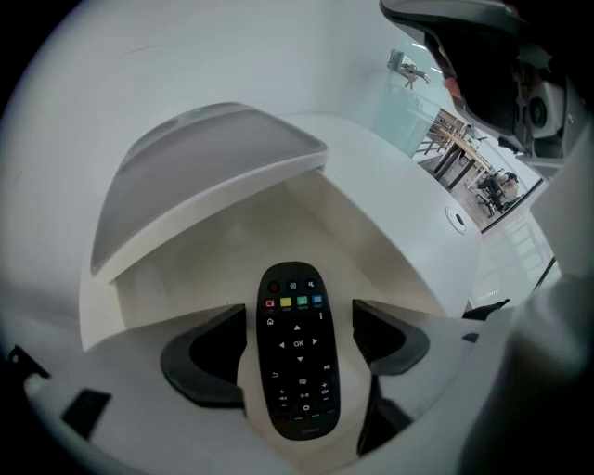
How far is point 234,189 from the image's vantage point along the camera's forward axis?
3.00 inches

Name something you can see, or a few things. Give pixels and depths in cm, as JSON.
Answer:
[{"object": "remote control", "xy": [298, 319], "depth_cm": 9.3}]

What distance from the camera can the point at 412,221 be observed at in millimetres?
168

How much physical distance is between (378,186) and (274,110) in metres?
0.374

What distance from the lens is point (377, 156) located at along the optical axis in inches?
10.02

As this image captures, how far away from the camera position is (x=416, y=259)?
5.46 inches

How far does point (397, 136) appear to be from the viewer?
2.142 feet

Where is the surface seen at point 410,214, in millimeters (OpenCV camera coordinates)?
(167, -33, 175)

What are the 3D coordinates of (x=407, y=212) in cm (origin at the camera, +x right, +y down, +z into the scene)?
(16.2, -3.6, 17.6)

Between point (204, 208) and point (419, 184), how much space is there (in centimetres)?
35.3

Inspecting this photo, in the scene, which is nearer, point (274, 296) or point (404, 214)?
point (274, 296)

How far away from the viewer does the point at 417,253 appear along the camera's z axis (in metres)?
0.143

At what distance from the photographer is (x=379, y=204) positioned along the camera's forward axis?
0.574 feet

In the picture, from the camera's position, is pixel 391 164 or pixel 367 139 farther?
pixel 367 139

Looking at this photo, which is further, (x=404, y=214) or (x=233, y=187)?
(x=404, y=214)

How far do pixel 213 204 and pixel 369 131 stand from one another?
19.64 inches

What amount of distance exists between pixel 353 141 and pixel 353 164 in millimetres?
118

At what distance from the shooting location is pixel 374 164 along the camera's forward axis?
0.761 feet
